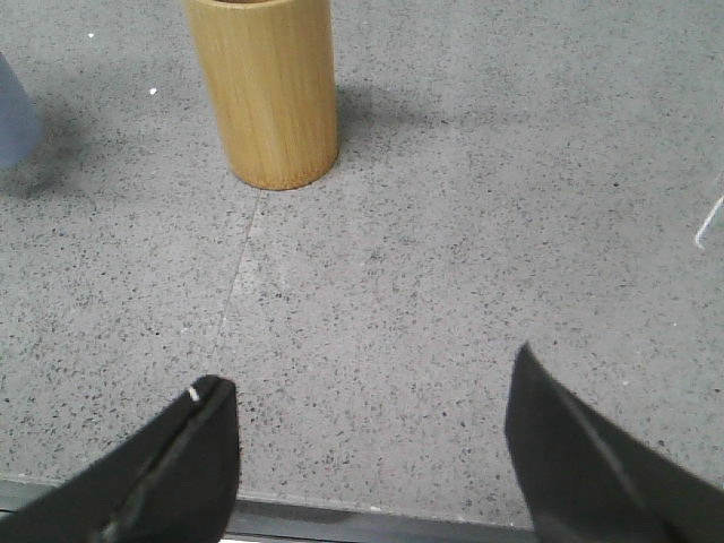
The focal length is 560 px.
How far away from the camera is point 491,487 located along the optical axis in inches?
10.34

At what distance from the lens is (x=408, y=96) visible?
435 millimetres

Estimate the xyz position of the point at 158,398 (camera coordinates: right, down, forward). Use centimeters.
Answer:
(-10.5, 7.4, 29.5)

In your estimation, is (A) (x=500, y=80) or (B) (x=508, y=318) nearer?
(B) (x=508, y=318)

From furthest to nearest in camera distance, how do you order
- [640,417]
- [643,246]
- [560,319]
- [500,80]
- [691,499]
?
[500,80] > [643,246] > [560,319] > [640,417] > [691,499]

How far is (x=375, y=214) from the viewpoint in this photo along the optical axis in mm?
365

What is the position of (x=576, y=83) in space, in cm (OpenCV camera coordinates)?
(17.0, -13.7, 43.8)

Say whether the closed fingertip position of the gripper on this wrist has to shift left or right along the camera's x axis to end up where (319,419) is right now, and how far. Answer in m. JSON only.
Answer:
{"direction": "left", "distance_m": 0.023}

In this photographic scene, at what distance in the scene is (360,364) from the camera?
0.30 m

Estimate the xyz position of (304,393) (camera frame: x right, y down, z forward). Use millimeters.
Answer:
(-28, 71, 293)

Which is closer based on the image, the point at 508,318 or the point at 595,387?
the point at 595,387

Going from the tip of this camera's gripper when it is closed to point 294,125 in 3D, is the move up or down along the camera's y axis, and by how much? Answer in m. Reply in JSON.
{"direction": "up", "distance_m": 0.112}

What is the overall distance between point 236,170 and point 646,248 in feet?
0.87

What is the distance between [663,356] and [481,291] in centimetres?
10.0

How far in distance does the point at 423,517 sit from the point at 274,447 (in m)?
0.08

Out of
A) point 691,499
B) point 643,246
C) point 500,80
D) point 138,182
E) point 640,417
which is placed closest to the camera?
point 691,499

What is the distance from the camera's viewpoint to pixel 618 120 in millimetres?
410

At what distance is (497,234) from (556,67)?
0.18m

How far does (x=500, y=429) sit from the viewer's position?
278mm

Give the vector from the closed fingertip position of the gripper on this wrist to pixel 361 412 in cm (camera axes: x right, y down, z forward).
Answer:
(-0.1, 4.7, 17.0)

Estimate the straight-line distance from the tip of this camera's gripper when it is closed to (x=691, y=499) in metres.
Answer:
0.06

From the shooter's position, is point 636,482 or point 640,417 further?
point 640,417

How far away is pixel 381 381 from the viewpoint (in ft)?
0.97

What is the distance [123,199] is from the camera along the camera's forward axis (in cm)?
38.1

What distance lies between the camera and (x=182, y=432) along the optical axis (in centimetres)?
8.9

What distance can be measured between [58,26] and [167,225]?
0.928 feet
